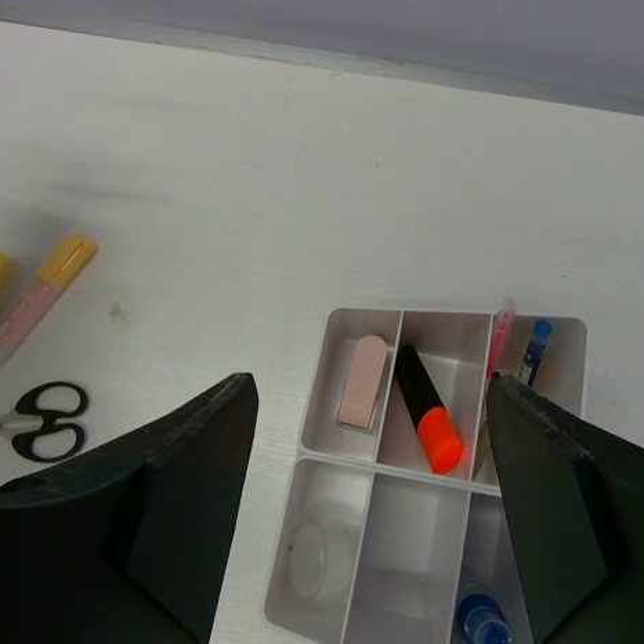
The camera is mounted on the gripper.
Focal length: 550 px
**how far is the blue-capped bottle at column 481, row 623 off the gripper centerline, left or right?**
2.2 inches to the right

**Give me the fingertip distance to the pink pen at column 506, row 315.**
around 6.7 inches

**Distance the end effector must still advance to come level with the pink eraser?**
around 5.3 inches

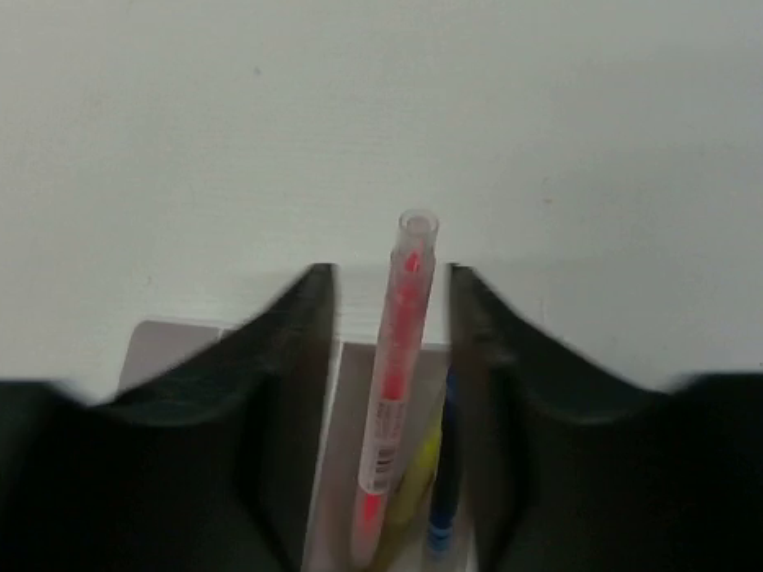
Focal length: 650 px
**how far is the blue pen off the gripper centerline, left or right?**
0.8 inches to the right

